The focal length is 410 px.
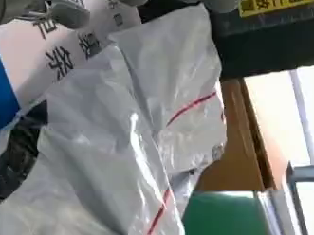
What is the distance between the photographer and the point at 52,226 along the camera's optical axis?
23.7 centimetres

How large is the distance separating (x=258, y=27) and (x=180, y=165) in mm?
164

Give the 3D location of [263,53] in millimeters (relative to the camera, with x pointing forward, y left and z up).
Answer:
(427, -111, 67)

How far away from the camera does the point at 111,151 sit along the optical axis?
272 millimetres

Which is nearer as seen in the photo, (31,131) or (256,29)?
(31,131)

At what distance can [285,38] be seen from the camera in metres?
0.411

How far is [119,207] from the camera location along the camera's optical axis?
25.9 centimetres

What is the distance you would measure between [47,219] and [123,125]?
8.6cm

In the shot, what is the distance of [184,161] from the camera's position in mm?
385

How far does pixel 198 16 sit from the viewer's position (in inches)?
14.52

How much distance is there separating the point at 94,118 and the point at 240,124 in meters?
0.287

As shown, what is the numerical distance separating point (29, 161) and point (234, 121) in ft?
1.101

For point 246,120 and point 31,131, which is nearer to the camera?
point 31,131

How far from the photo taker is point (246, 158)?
1.793ft

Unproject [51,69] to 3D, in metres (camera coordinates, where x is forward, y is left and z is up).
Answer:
(0.343, 0.090, 0.041)

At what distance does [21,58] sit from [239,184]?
36.0 cm

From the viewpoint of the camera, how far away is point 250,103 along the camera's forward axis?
52.2 cm

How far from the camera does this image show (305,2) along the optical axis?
38.8 cm

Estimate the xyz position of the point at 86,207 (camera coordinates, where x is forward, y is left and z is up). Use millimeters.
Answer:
(254, 44, -56)
